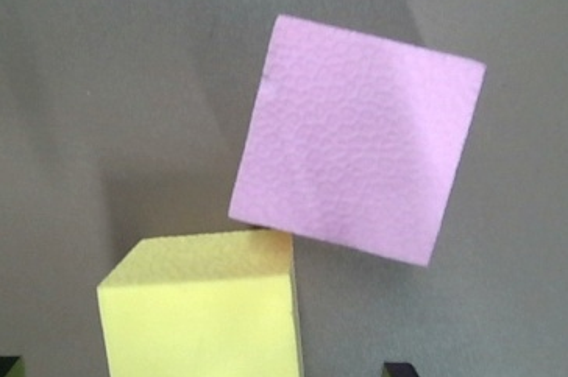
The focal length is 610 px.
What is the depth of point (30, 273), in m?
0.25
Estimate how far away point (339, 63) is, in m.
0.17
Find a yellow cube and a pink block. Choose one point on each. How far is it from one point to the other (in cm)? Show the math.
Yellow cube: pixel (197, 309), depth: about 18.5 cm
Pink block: pixel (359, 119), depth: about 16.9 cm
Offset across the image: about 7.4 cm
Depth offset = 18.5 - 16.9 = 1.6 cm
Straight-line distance = sqrt(offset across the image^2 + depth offset^2) = sqrt(7.4^2 + 1.6^2) = 7.6 cm
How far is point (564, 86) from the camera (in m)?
0.22
